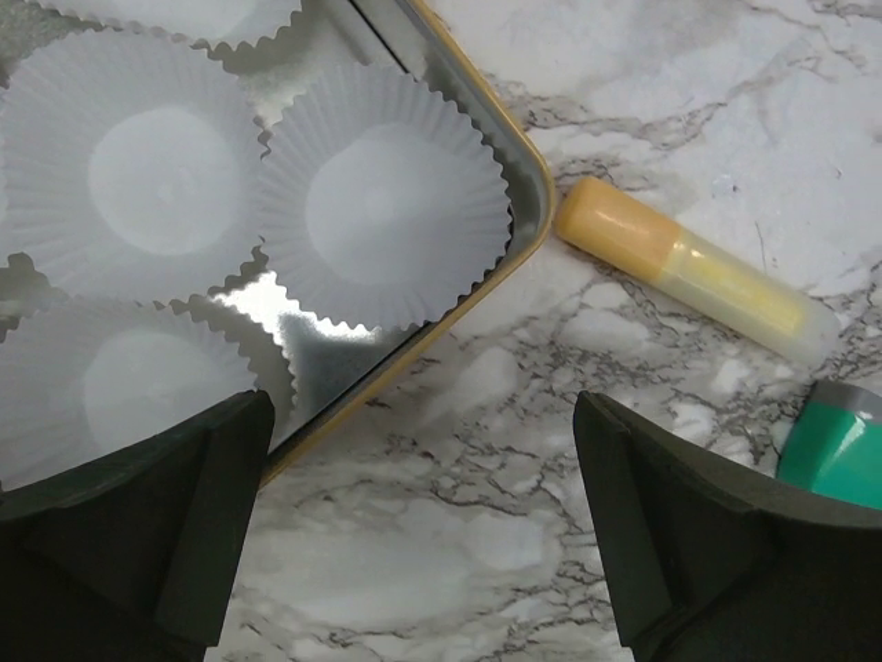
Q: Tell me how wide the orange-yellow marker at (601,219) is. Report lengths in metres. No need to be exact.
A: I'd say 0.02 metres.
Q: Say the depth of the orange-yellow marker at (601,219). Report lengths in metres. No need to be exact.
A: It's roughly 0.19 metres from the lens.
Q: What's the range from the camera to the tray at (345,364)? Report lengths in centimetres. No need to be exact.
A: The tray at (345,364) sits about 20 centimetres away.
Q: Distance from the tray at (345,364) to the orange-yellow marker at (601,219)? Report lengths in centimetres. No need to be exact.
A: Roughly 10 centimetres in a straight line.
